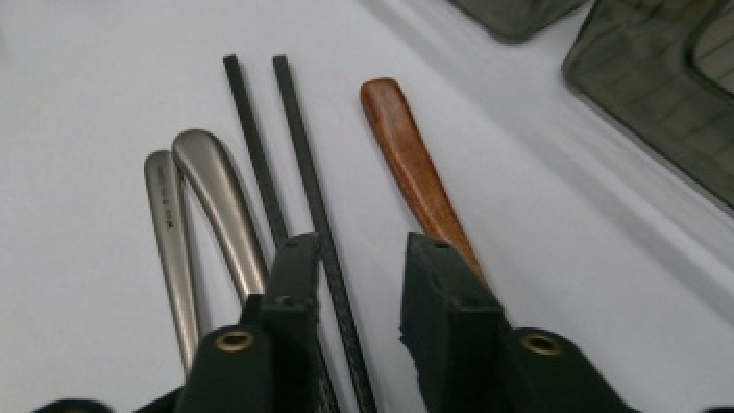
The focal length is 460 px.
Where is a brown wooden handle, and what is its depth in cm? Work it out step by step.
Pixel: (393, 122)
Edge pixels: (402, 192), (436, 176)
Span in the image = sqrt((436 - 402)^2 + (192 - 176)^2) = 38 px
Real span ≈ 1.3 cm
Depth = focal length * real span / span in the image = 460 * 1.3 / 38 = 15.7 cm
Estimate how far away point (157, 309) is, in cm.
15.0
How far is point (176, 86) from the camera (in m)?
0.20
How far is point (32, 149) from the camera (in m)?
0.19
